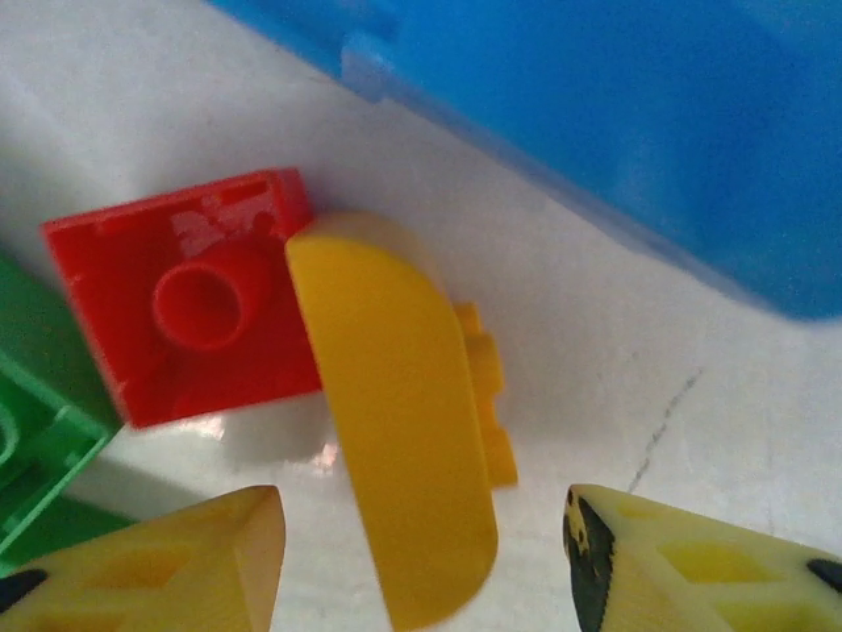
**Question:** When the red brick seen at column 199, row 310 is dragged toward the photo's centre, which side of it leads, right or left?
**Answer:** right

**Question:** If the image is covered over from the top downward, is the red brick seen at column 199, row 310 hidden before the curved yellow brick seen at column 396, row 421?
**Answer:** yes

**Question:** If a robot misplaced the red brick seen at column 199, row 310 onto the curved yellow brick seen at column 396, row 421's location, which direction in the image fixes it, left or right?
**Answer:** left

**Question:** If the image is covered over from the top downward, is the red brick seen at column 199, row 310 hidden before the curved yellow brick seen at column 396, row 421?
**Answer:** yes

